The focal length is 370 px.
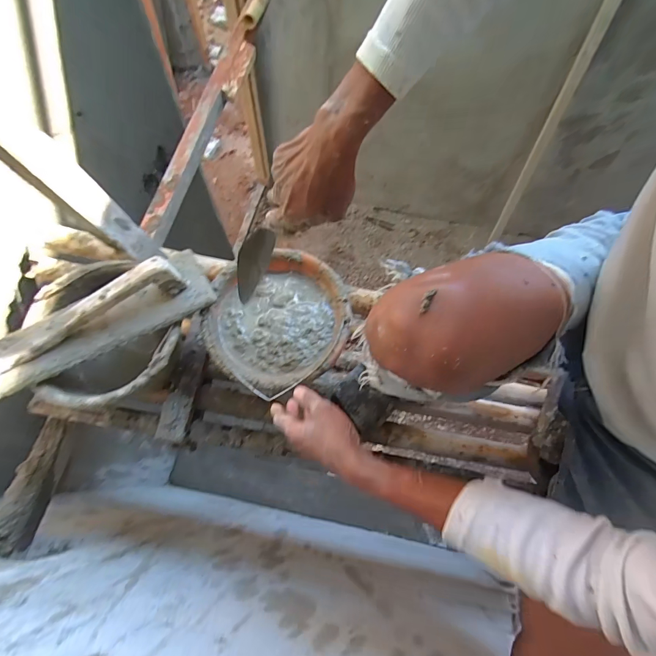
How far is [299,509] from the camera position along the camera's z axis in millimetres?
2299

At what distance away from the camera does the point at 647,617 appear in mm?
267

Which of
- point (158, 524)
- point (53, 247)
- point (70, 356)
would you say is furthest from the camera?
point (158, 524)

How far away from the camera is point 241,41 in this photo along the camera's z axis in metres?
1.473

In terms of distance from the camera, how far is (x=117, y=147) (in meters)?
1.408

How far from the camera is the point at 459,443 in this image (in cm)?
74.7

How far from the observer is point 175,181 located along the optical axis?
3.345ft

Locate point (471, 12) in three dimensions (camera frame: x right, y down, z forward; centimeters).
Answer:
(12.8, -28.2, 33.5)

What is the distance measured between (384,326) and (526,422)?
2.034ft

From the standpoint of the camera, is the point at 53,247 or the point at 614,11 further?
the point at 614,11

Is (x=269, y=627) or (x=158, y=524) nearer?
(x=269, y=627)

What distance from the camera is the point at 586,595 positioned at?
1.008 ft

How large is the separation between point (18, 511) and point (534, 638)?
0.898 m

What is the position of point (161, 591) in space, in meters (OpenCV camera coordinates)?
(-0.297, 0.472, 0.642)

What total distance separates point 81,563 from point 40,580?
9.9cm

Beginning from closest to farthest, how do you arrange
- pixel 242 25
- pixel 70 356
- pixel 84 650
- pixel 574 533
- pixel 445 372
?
pixel 445 372, pixel 574 533, pixel 84 650, pixel 70 356, pixel 242 25

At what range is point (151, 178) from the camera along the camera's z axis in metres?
1.540

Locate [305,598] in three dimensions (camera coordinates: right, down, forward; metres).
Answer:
(-0.048, 0.585, 0.773)

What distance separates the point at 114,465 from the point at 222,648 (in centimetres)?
136.8

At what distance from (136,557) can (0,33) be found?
115.4 centimetres

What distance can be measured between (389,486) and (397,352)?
0.591 feet

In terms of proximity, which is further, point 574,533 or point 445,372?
point 574,533

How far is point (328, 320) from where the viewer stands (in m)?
0.677
